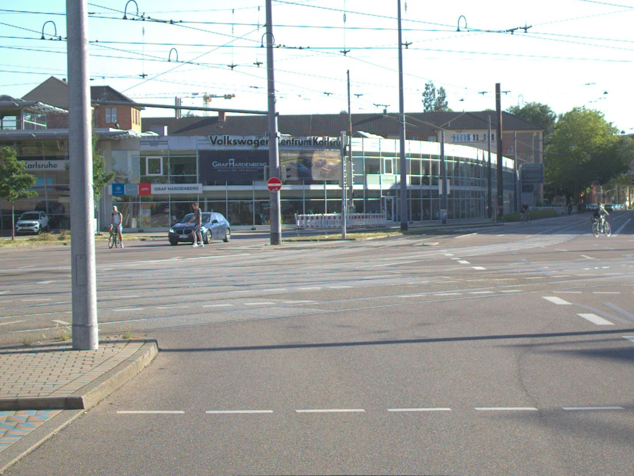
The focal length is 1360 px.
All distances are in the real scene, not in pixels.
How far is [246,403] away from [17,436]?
94.5 inches

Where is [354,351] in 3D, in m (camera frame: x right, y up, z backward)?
(0.42, -1.25, -15.04)

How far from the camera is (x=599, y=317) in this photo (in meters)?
19.2

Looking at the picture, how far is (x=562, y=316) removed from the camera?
19.3m

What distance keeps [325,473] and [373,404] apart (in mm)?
2956

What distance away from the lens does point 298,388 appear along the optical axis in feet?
39.3

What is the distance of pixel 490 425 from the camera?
10.1 m

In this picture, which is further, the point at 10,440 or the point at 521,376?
the point at 521,376

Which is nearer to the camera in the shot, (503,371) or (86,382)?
(86,382)

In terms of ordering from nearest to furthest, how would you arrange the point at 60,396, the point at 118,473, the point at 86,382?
the point at 118,473
the point at 60,396
the point at 86,382

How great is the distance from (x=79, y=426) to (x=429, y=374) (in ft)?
14.2

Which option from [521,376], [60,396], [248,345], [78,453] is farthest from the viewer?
[248,345]

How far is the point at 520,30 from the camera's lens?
102 feet

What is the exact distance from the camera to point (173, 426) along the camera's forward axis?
9739mm

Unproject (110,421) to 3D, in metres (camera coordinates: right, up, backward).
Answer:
(-1.53, -1.35, -10.12)

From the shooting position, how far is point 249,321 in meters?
18.6

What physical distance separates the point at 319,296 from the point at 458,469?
1492cm

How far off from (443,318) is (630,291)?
19.7 ft

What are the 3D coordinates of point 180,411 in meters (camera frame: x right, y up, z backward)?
(-1.06, -1.35, -10.61)

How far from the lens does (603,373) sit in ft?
44.0

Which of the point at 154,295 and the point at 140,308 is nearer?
the point at 140,308

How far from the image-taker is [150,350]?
13.8 m

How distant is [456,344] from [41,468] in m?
8.43
